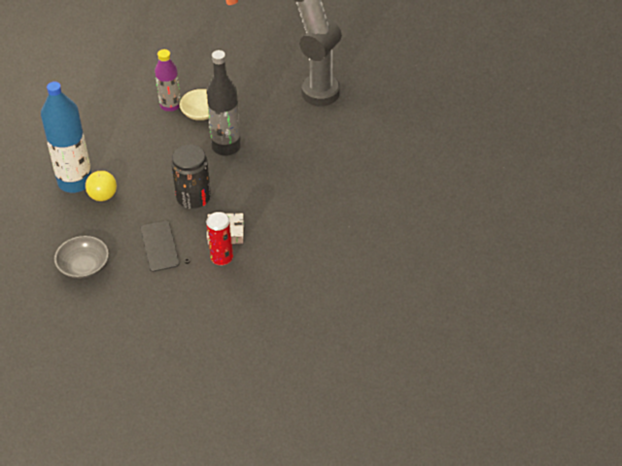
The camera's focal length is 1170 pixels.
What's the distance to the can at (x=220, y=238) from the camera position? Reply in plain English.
It's roughly 8.8 feet from the lens.
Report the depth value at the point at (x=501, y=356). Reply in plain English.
The camera is 8.5 feet from the point at (x=501, y=356).
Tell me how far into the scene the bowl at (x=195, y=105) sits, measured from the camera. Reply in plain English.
Maybe 10.2 feet.
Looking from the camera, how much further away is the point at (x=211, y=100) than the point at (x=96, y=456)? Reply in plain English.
About 1.5 feet.
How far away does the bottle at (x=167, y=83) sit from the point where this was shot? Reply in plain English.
It's roughly 10.0 feet from the lens.
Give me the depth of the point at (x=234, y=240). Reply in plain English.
9.2 feet or so.
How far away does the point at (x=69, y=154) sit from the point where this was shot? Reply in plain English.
Close to 9.3 feet.
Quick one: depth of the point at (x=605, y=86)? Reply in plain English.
Roughly 10.4 feet.
